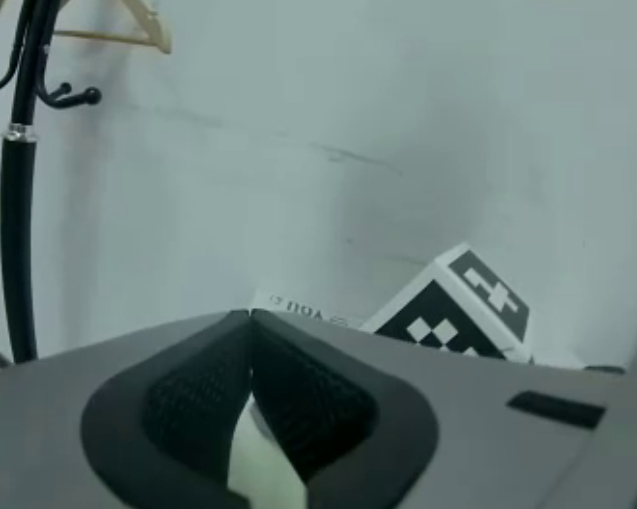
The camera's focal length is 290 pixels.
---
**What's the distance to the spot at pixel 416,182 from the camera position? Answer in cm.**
about 50.9 centimeters

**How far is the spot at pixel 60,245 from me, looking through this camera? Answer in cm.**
about 53.0 centimeters

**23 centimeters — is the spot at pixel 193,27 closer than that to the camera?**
no

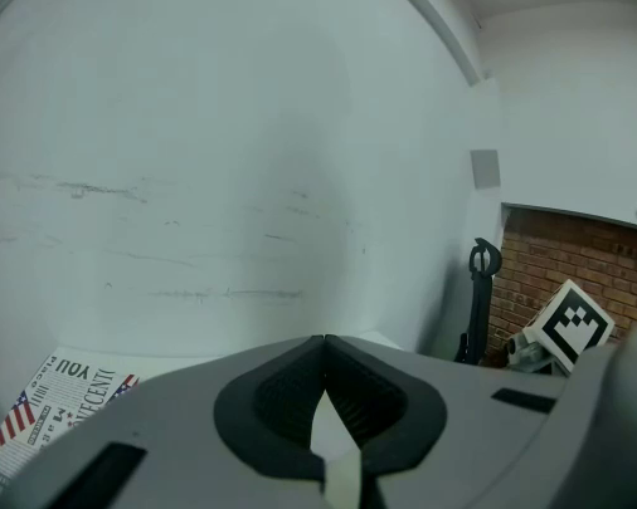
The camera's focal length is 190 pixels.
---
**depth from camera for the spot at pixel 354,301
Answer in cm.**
about 51.4 centimeters

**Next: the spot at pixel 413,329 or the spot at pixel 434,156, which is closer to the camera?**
the spot at pixel 434,156

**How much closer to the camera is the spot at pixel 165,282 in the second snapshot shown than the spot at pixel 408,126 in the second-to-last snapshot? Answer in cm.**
20.8 centimeters

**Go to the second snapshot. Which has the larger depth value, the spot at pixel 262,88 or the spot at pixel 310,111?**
the spot at pixel 310,111

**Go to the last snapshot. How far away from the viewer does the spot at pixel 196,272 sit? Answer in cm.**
about 29.0 centimeters

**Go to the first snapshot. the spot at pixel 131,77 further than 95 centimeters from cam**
no

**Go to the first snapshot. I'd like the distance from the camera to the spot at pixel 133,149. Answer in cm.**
about 46.0 centimeters

